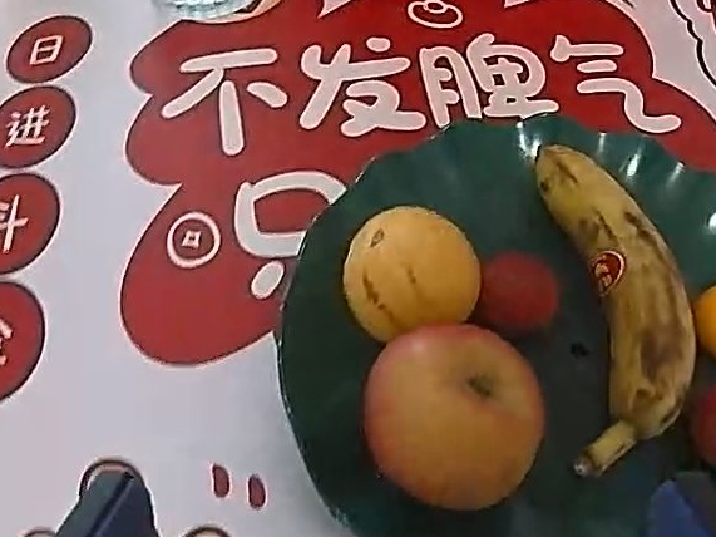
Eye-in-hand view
To keep a tool well away from the spotty banana, on which side of the red apple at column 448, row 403 should it wait, left or right in the image?
left

If the red apple tows the spotty banana behind it, which way is the pair heading in the image, right or left?
left

